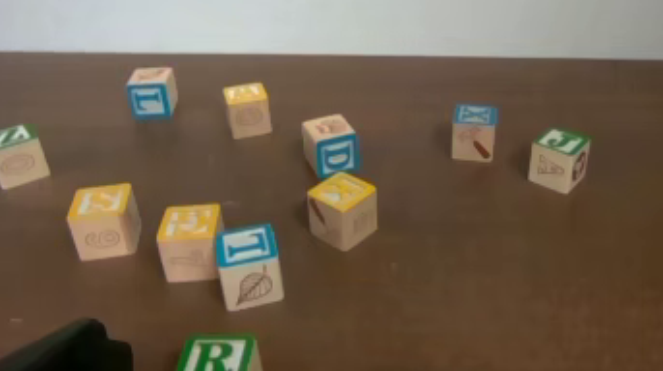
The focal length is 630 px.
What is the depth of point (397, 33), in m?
0.620
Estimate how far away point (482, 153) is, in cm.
45.6
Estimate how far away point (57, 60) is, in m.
0.612
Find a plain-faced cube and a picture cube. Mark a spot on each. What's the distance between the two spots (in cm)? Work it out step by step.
Plain-faced cube: at (565, 147), depth ≈ 42.0 cm
Picture cube: at (341, 199), depth ≈ 36.5 cm
Difference in the image plane ≈ 14.6 cm
Depth difference = 42.0 - 36.5 = 5.5 cm
Straight-line distance = √(difference in the image plane² + depth difference²) = √(14.6² + 5.5²) = 15.6 cm
